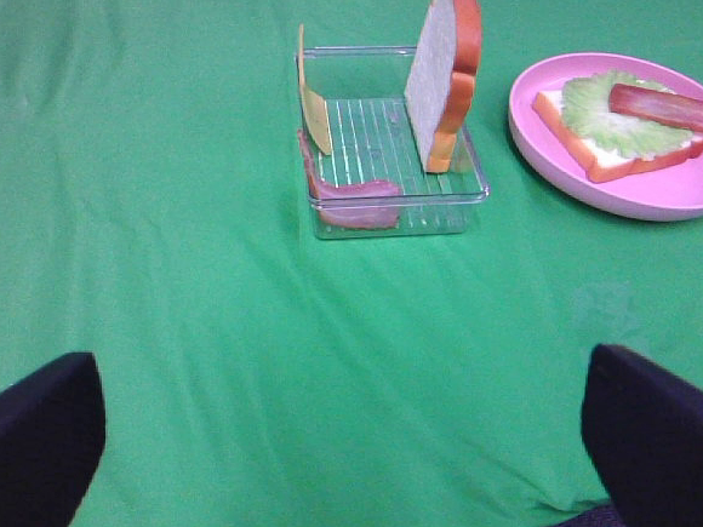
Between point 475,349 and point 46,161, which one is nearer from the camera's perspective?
point 475,349

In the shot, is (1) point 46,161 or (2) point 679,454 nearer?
(2) point 679,454

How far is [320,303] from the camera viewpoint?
0.422m

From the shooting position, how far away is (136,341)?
0.395 m

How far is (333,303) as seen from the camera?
0.423 metres

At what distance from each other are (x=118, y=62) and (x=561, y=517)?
532 mm

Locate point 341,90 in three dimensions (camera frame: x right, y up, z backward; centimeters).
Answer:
(-1.0, 16.5, -56.2)

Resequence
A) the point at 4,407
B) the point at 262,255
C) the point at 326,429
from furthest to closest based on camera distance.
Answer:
the point at 262,255 > the point at 326,429 > the point at 4,407

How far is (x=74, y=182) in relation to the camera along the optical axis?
47.6 centimetres

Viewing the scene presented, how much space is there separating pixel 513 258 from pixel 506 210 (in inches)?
1.97

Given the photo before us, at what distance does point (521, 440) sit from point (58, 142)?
428mm

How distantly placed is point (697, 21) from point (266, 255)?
0.593 meters

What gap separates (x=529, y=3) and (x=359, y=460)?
0.572 m

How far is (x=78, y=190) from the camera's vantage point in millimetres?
471

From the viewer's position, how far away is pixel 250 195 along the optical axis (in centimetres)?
48.0

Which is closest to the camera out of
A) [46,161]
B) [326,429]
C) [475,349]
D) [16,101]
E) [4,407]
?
[4,407]

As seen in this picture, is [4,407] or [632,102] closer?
[4,407]

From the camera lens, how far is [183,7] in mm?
639

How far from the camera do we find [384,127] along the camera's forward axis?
1.777ft

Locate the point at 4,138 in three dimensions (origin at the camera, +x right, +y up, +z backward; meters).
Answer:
(-0.292, 0.105, -0.499)

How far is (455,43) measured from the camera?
16.65 inches

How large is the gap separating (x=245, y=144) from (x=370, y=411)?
261 mm

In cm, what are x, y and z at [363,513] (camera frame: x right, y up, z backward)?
(0.6, -13.8, -34.1)
